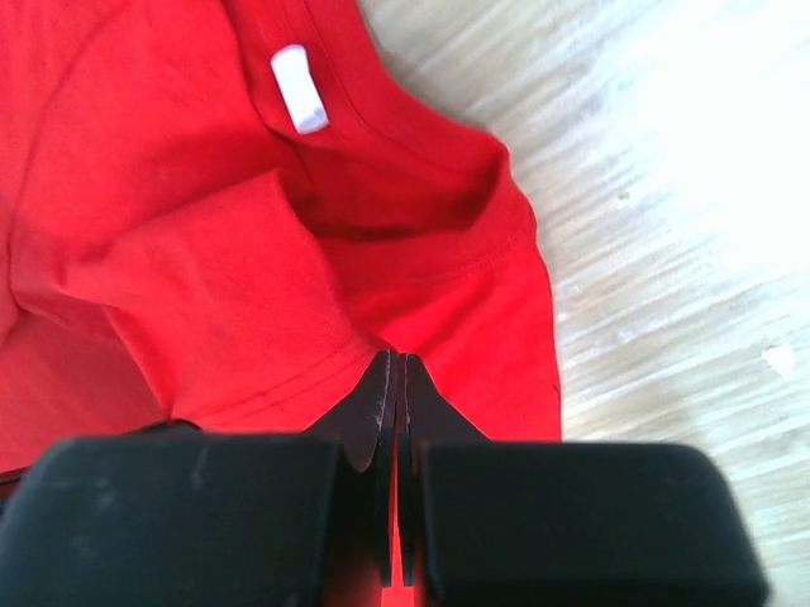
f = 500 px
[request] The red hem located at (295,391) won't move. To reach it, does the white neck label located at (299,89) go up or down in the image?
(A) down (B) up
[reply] (A)
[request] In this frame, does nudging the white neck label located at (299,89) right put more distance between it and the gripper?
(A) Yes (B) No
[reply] (B)
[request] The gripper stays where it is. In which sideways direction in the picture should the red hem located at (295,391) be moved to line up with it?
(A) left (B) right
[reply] (B)
